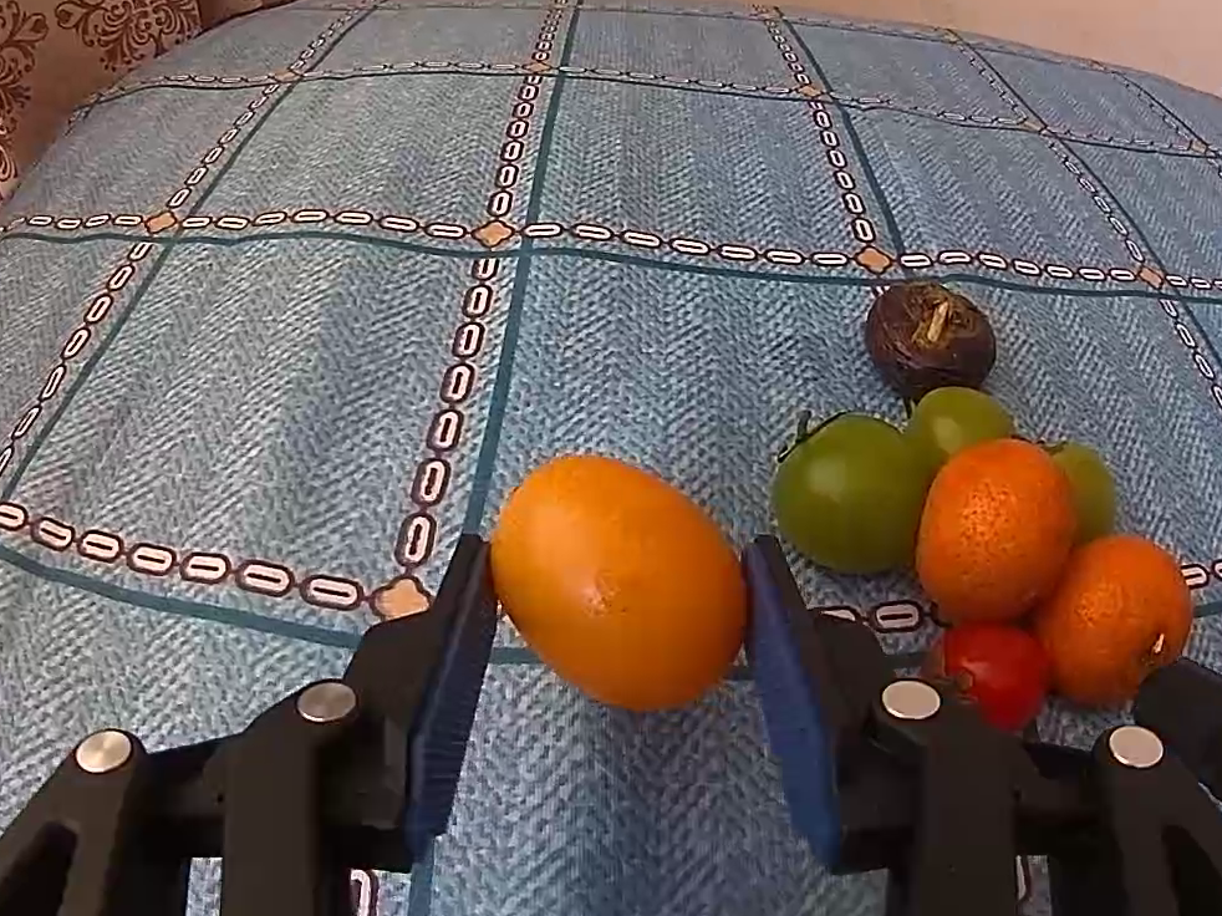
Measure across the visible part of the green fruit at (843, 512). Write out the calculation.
Real span ≈ 3.4 cm
Edge pixels: (829, 567), (870, 417)
Span in the image = √((870 − 829)² + (567 − 417)²) = 156 px
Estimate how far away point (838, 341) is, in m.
0.220
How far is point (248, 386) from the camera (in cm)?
18.9
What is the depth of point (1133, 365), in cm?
21.7
